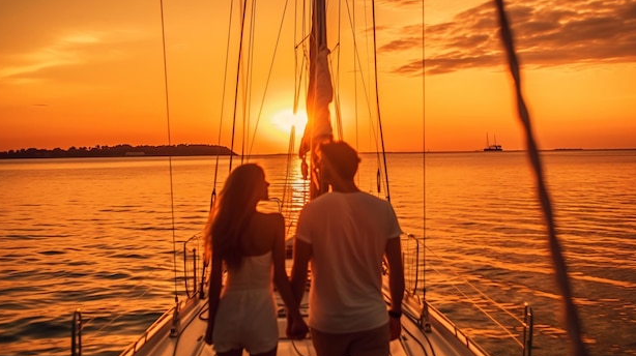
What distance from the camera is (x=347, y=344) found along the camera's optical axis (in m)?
3.22

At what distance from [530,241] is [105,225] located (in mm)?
21490

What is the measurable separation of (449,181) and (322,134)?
6699 cm

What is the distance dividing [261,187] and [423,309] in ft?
11.4

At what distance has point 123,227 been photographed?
3041 centimetres

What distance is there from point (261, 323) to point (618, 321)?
38.6 feet

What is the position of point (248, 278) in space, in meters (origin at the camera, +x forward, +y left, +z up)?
(3.40, 0.40, -0.58)

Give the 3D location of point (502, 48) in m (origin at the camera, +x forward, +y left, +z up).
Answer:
(1.15, -0.36, 0.25)

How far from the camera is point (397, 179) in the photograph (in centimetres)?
7773

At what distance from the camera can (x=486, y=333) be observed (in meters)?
11.8

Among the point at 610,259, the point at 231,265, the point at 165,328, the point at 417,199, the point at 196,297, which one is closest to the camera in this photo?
the point at 231,265

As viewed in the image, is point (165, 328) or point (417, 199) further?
point (417, 199)

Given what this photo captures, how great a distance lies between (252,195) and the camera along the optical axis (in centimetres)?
333

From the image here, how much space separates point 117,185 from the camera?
71356 millimetres

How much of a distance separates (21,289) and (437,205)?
1148 inches

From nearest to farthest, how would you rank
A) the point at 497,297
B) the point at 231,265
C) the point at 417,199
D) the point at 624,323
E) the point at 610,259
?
the point at 231,265, the point at 624,323, the point at 497,297, the point at 610,259, the point at 417,199

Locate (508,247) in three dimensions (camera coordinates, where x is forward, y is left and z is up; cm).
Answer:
(2238, -722, -266)

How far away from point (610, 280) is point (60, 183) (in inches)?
2948

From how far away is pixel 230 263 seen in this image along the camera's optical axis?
11.0ft

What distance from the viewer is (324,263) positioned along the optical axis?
3189 millimetres

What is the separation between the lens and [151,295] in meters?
15.0

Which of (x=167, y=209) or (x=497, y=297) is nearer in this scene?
(x=497, y=297)

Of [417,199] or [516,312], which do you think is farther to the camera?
[417,199]
